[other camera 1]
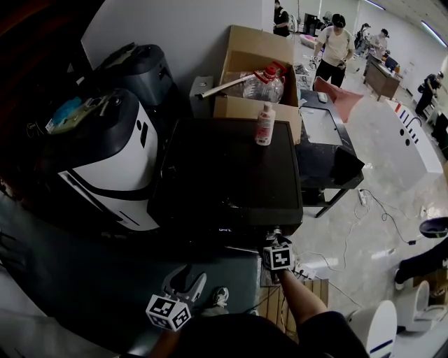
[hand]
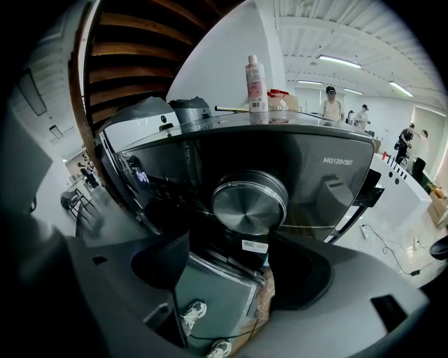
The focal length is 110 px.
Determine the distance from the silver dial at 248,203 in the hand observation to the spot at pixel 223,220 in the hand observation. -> 1.8 inches
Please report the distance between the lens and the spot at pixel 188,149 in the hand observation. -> 4.0 inches
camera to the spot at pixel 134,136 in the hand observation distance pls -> 18.1 inches
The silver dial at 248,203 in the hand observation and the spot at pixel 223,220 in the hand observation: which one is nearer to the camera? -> The silver dial at 248,203 in the hand observation
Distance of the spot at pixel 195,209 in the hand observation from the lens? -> 4.7 inches
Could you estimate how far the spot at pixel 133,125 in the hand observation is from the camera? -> 17.2 inches
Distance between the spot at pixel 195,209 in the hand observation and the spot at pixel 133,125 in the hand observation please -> 26.3 inches
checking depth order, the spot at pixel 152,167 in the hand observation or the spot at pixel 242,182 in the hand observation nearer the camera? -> The spot at pixel 242,182 in the hand observation
